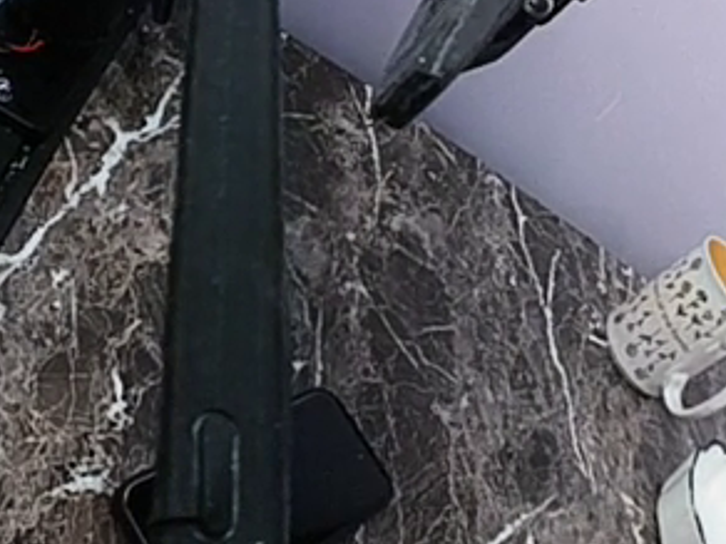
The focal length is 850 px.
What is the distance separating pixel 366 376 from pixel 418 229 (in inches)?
6.07

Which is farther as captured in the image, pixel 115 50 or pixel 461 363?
pixel 461 363

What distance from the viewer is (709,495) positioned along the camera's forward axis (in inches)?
25.51

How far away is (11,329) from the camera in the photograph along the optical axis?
14.51 inches

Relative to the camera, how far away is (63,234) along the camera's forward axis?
41.8 centimetres

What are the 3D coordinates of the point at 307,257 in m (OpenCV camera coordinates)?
(-0.035, -0.009, 0.528)

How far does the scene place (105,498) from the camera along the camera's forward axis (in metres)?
0.354

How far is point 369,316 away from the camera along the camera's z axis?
0.534 metres

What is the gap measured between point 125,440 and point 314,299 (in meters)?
0.168

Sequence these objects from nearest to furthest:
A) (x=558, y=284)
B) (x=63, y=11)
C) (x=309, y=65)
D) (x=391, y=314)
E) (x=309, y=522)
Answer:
(x=309, y=522)
(x=63, y=11)
(x=391, y=314)
(x=309, y=65)
(x=558, y=284)

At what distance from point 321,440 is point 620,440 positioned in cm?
30.3

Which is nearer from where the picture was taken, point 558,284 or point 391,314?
point 391,314

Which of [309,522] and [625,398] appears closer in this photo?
[309,522]

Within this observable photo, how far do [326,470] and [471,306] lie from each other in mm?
217

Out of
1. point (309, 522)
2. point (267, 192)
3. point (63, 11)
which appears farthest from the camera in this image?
point (63, 11)

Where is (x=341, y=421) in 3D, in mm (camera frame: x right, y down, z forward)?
(-10, 80, 454)

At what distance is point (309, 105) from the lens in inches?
24.67

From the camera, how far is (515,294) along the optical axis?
65.9 cm

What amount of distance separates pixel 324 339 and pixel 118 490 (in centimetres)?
17.4

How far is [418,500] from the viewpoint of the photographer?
1.552ft

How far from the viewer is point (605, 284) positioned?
2.514ft

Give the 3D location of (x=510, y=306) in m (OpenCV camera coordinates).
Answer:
(0.112, 0.027, 0.642)
